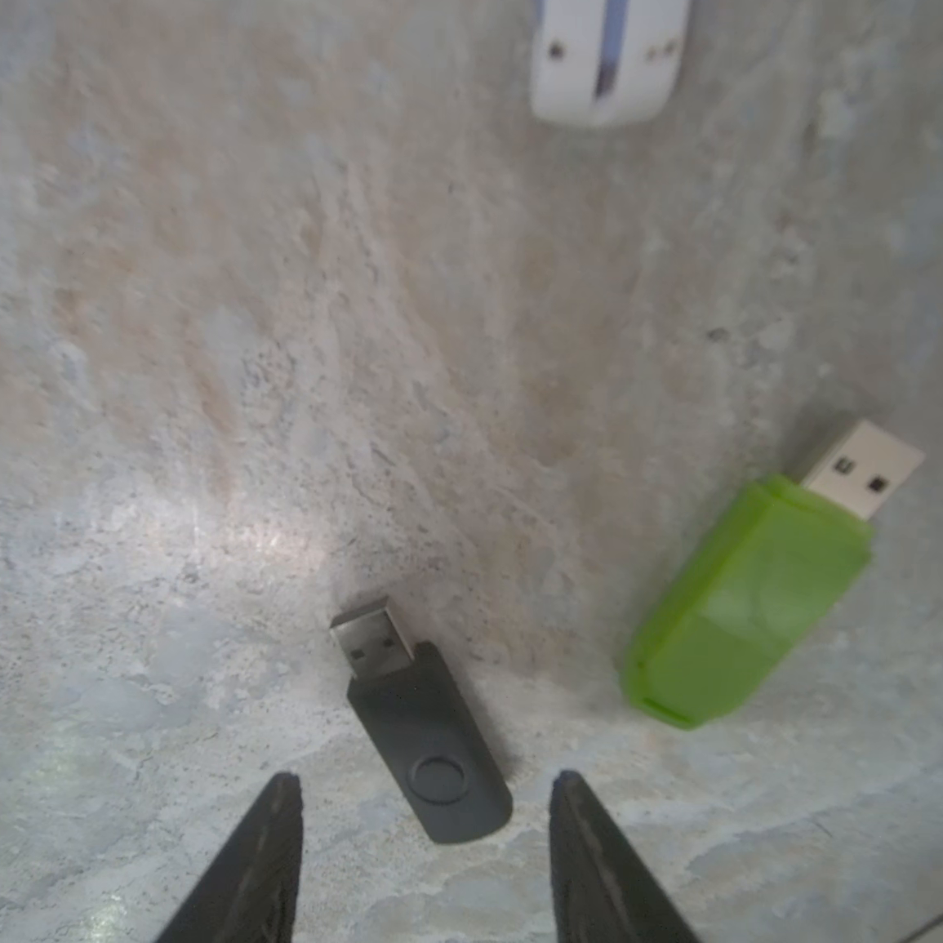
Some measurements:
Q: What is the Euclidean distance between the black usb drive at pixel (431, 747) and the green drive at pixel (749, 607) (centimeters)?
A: Approx. 6.2 cm
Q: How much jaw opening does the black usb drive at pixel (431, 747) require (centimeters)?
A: Approx. 1.9 cm
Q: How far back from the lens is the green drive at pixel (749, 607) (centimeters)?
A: Approx. 9.0 cm
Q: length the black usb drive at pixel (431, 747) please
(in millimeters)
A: Approx. 54 mm
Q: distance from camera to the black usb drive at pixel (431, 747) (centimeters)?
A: Approx. 10.8 cm
